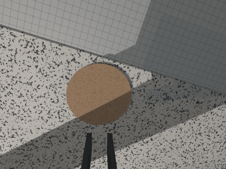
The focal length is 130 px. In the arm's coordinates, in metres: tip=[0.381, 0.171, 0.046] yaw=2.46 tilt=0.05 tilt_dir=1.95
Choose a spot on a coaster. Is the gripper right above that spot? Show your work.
Coaster: pixel (98, 94)
Going straight down, the gripper lands at: (97, 105)
Gap right in the picture: about 0.001 m
Gap up in the picture: about 0.019 m
Picture right, in the arm's axes = (cos(yaw), sin(yaw)) = (cos(2.46), sin(2.46)) = (-0.777, 0.630)
Picture up, in the arm's axes = (-sin(yaw), cos(yaw)) = (-0.630, -0.777)
Move = gap right * picture right + gap up * picture up = 0.001 * (-0.777, 0.630) + 0.019 * (-0.630, -0.777) = (-0.013, -0.014) m
New position = tip + move = (0.381, 0.171) + (-0.013, -0.014) = (0.368, 0.157) m
Distance to move = sqrt((-0.013)^2 + (-0.014)^2) = 0.019 m
Lined up (within 0.02 m)? 0.019 < 0.02, so yes
